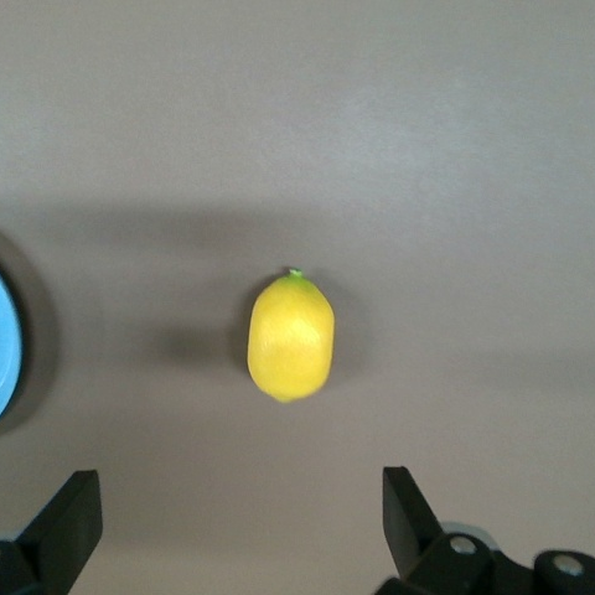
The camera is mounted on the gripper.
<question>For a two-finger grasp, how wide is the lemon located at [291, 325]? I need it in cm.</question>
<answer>I'd say 5.5 centimeters.</answer>
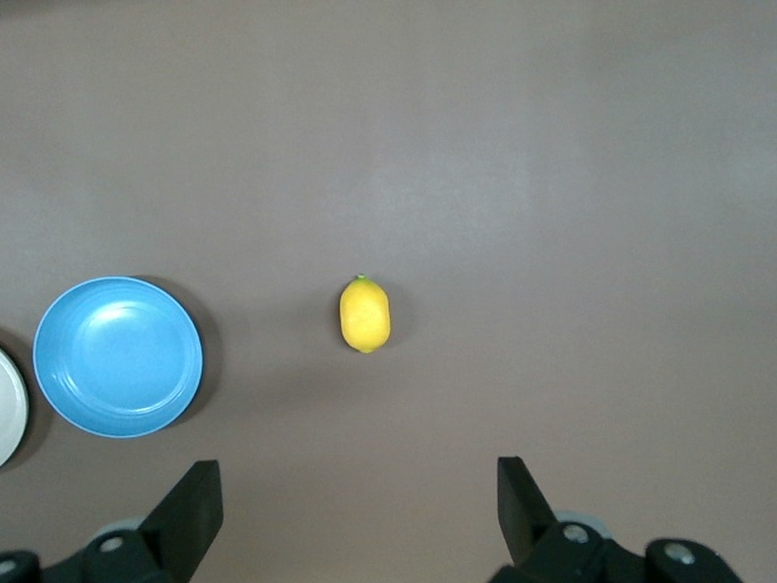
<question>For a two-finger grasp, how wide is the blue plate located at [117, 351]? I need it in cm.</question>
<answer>I'd say 19.5 centimeters.</answer>
